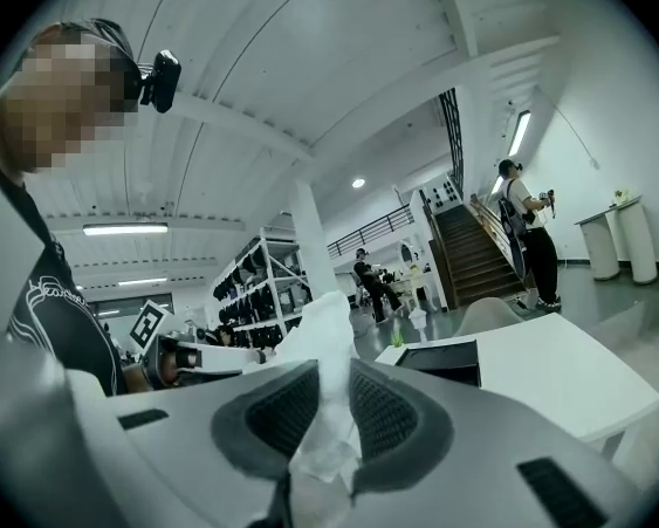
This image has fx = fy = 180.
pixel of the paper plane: Not found.
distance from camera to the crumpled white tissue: 0.1m.
